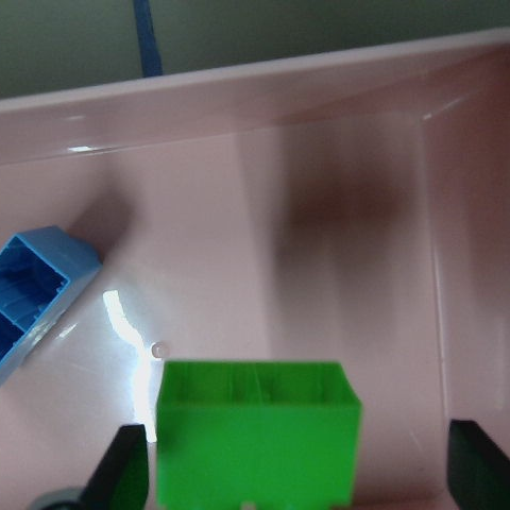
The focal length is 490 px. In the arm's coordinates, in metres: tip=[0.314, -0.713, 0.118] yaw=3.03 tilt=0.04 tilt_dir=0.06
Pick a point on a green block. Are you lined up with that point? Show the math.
Green block: pixel (257, 429)
Going straight down, the gripper lands at: (295, 436)
Offset right in the image ≈ -0.011 m
Offset up in the image ≈ 0.010 m
Image right, in the arm's axes = (cos(yaw), sin(yaw)) = (cos(3.03), sin(3.03)) = (-0.994, 0.111)
Image up, in the arm's axes = (-sin(yaw), cos(yaw)) = (-0.111, -0.994)
Move = offset right × image right + offset up × image up = -0.011 × (-0.994, 0.111) + 0.010 × (-0.111, -0.994) = (0.010, -0.011) m
Goal = tip + move = (0.314, -0.713) + (0.010, -0.011) = (0.324, -0.724) m
Length of the move = √(0.010² + (-0.011)²) = 0.015 m
Lined up (within 0.02 m)? 0.015 < 0.02, so yes
